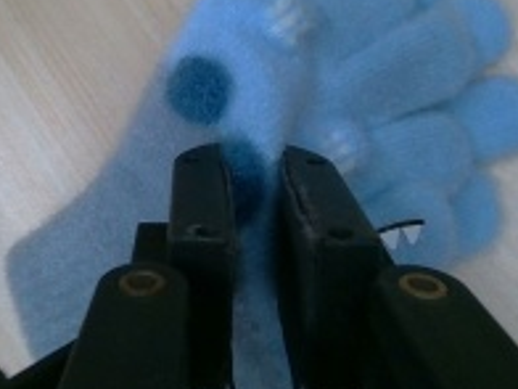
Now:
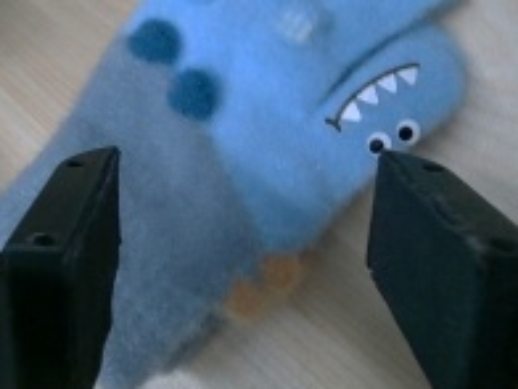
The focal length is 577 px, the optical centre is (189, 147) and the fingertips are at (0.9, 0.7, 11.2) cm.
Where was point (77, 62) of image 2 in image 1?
[101, 62]
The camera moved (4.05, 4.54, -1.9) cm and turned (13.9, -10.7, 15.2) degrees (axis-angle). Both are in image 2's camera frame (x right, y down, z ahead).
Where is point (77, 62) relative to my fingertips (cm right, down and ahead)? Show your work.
In image 1: (101, 62)
Lens distortion: small
Without the rotation = (101, 62) rotated by (-13.9, 10.7, -15.2) degrees = (208, 213)
Shift in y = 213 − 62 = 151 px
Pixels from centre = 213 − 147 = 66 px
Depth = (focal length × move down − pixels from centre × move ahead) / shift = (577 × 4.54 − 66 × (-1.9)) / 151 = (2619.58 − (-125.4)) / 151 = 2744.98 / 151 = 18.2 cm
Right of the camera = (x − centre x) × depth / focal length = (77 − 189) × 18.2 / 577 = -3.5 cm
Down from the camera = (y − centre y) × depth / focal length = (62 − 147) × 18.2 / 577 = -2.7 cm
From the fingertips = (right, down, depth) − fingertips = (-3.5, -2.7, 18.2) − (0.9, 0.7, 11.2) = (-4.4, -3.4, 7.0) cm
Would the fingertips close on that exact spot? no
